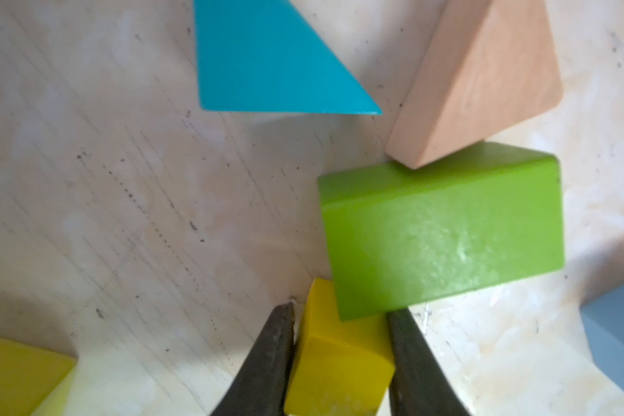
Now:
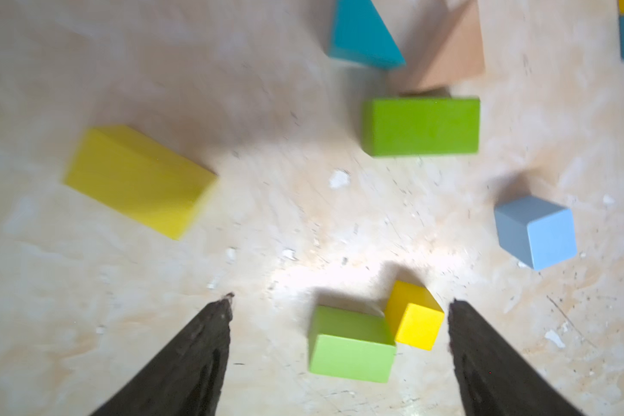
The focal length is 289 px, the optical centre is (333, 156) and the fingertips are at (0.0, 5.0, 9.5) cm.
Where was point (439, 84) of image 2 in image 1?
[464, 145]
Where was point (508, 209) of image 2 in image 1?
[613, 318]
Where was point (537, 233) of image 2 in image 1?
out of view
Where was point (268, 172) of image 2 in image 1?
[166, 331]
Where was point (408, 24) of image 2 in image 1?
[383, 17]
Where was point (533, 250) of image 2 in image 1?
out of view
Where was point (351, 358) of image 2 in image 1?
out of view
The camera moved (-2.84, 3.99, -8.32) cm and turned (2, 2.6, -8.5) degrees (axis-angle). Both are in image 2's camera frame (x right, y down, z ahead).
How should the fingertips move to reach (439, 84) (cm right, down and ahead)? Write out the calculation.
In image 1: (464, 145)
Lens distortion: small
Corrected for the turn = (464, 145) rotated by (-2, -2.6, 8.5) degrees = (448, 173)
Parallax in y = 173 - 84 = 89 px
Pixels from centre = 173 - 156 = 17 px
Depth = (focal length * move down - pixels from centre * move ahead) / parallax = (289 * 3.99 - 17 * (-8.32)) / 89 = (1153.11 - (-141.44)) / 89 = 1294.55 / 89 = 14.5 cm
Right of the camera: about 5.3 cm
Down from the camera: about -3.4 cm
From the fingertips = (right, down, depth) - fingertips = (5.3, -3.4, 14.5) - (0.0, 5.0, 9.5) = (5.3, -8.4, 5.0) cm
Between the fingers? no
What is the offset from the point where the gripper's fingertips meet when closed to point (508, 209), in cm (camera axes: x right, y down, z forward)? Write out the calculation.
In image 1: (613, 318)
Lens distortion: small
Corrected for the turn = (613, 318) rotated by (-2, -2.6, 8.5) degrees = (568, 363)
Parallax in y = 363 - 209 = 154 px
Pixels from centre = 363 - 156 = 207 px
Depth = (focal length * move down - pixels from centre * move ahead) / parallax = (289 * 3.99 - 207 * (-8.32)) / 154 = (1153.11 - (-1722.24)) / 154 = 2875.35 / 154 = 18.7 cm
Right of the camera: about 11.4 cm
Down from the camera: about 3.2 cm
From the fingertips = (right, down, depth) - fingertips = (11.4, 3.2, 18.7) - (0.0, 5.0, 9.5) = (11.4, -1.8, 9.2) cm
Between the fingers? no
